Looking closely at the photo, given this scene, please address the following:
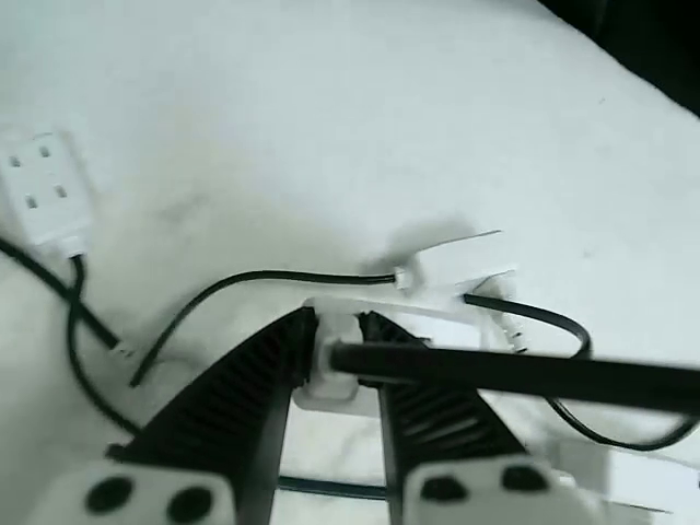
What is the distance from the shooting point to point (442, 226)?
26.2 centimetres

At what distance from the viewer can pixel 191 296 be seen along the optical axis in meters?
0.222

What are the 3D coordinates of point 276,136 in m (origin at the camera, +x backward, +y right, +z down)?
(-0.265, -0.045, -0.068)

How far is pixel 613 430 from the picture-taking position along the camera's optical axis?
0.771ft

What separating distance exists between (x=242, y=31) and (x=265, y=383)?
25.0cm

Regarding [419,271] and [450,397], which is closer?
[450,397]

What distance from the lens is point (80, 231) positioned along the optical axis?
0.215 m

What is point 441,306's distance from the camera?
24.3 centimetres

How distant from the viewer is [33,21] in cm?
26.4

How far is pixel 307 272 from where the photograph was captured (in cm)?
23.7

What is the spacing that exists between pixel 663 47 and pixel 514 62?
10.6 cm

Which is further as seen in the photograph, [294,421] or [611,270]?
[611,270]

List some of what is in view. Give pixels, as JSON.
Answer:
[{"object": "small white plug", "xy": [326, 377]}]

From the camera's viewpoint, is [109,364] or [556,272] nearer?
[109,364]

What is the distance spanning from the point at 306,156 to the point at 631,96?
228 mm

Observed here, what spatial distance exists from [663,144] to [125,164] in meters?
0.321

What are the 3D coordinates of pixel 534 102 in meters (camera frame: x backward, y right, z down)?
(-0.313, 0.111, -0.102)

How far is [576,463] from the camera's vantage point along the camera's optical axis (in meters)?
0.211
